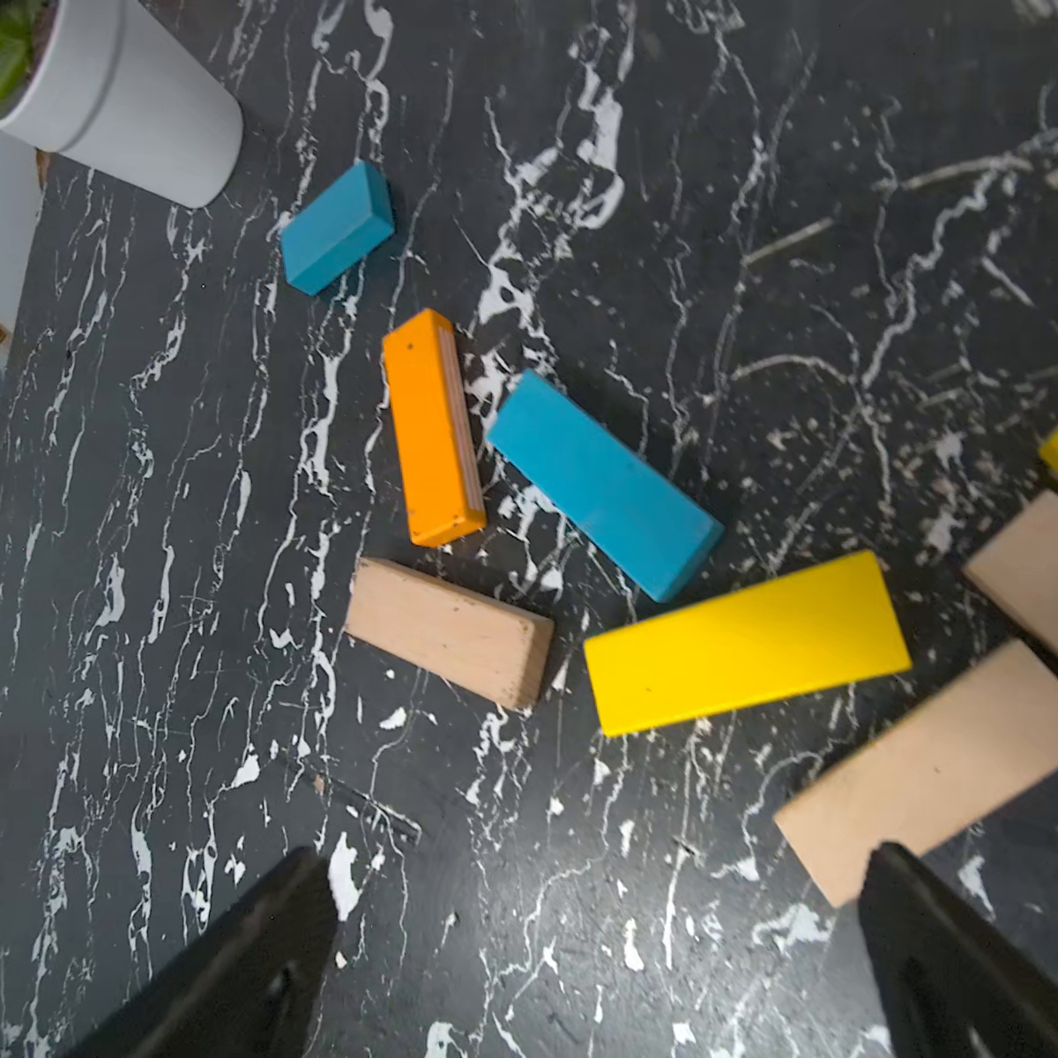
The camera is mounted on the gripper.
[request] The small tan block at (467,637) width?
[reply] 31 millimetres
[request] Camera distance of the small tan block at (467,637)?
[reply] 216 millimetres
[request] What's the overall length of the orange block at (420,358)?
[reply] 90 millimetres
[request] width of the teal block at (344,226)?
[reply] 36 millimetres
[request] Can u tell how long the long yellow block at (802,633) is
[reply] 90 millimetres
[request] how long is the thing, the teal block at (344,226)
[reply] 65 millimetres
